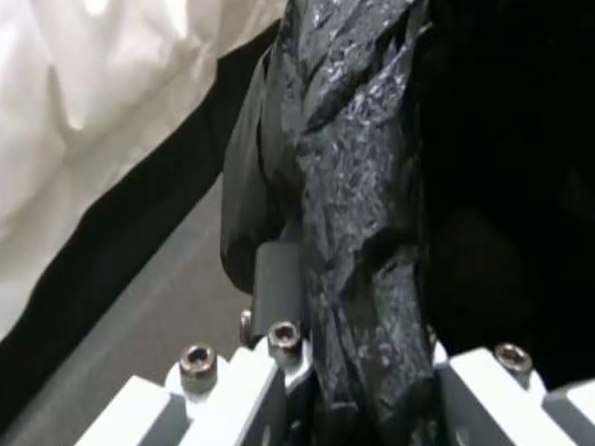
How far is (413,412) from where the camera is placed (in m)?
0.09

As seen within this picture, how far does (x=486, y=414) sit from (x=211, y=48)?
427 millimetres

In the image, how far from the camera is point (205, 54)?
1.451 ft

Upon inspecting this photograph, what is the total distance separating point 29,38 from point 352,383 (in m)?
0.27

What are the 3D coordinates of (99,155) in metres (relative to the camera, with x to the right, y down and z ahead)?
(-0.158, -0.040, 0.341)

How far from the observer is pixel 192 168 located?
0.52 m

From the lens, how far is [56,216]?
0.31m

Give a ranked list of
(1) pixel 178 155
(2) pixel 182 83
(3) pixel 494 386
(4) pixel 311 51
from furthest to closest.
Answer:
1. (1) pixel 178 155
2. (2) pixel 182 83
3. (4) pixel 311 51
4. (3) pixel 494 386

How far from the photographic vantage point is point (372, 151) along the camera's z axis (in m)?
0.10

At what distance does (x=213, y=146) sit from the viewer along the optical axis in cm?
56.8

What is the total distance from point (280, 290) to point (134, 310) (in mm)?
352

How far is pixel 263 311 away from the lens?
111 millimetres

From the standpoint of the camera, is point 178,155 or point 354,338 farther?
point 178,155

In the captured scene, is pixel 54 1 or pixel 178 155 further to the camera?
pixel 178 155

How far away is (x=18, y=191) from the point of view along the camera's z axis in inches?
10.42

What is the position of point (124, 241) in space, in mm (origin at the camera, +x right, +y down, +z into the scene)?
(-171, 14, 426)

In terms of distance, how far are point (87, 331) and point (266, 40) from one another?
16.47 inches

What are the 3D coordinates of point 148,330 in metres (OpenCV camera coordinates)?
(-0.151, 0.082, 0.436)

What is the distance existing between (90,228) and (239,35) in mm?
271

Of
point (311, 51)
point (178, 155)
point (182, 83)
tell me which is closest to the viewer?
point (311, 51)

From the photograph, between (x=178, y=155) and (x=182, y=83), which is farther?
(x=178, y=155)

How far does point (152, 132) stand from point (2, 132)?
15.5 centimetres

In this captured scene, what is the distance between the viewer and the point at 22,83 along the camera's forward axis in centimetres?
26.1
